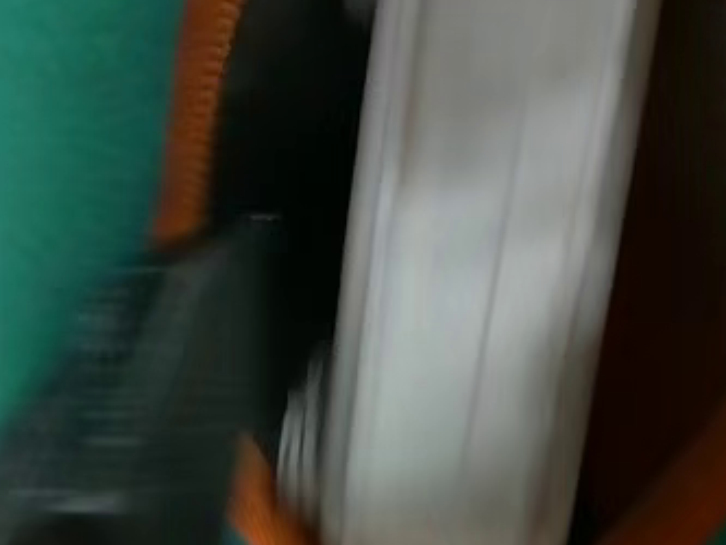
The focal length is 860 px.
### What's the camera's distance to the white box located at (502, 53) (centimeters)? Answer in a sentence.
Its depth is about 8.2 centimeters.

### What's the camera's distance to the spot at pixel (504, 59) (centimeters)? Answer in a sentence.
Its depth is about 8.2 centimeters.

### What's the camera's distance to the spot at pixel (334, 485) (centimeters)? Answer in a sentence.
Its depth is about 10.4 centimeters.

### What's the camera's distance to the spot at pixel (554, 73) (centimeters)? Answer in a sentence.
Its depth is about 8.2 centimeters.

### What's the camera's distance to the spot at pixel (125, 376) (centimeters)? Answer in a sentence.
Its depth is about 6.6 centimeters.

### What's the camera's distance to the spot at pixel (517, 389) (centimeters)? Answer in a sentence.
Its depth is about 9.2 centimeters.

